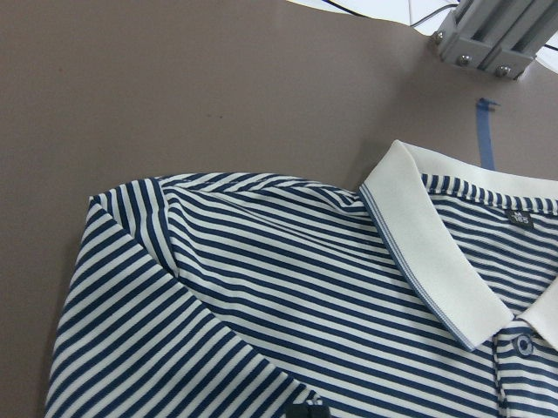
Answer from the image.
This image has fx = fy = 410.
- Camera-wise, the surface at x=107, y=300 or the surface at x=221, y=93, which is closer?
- I'd say the surface at x=107, y=300.
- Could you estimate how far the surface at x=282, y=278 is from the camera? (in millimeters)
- The depth is 208 millimeters.
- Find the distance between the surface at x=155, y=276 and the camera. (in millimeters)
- It's 187 millimeters away.
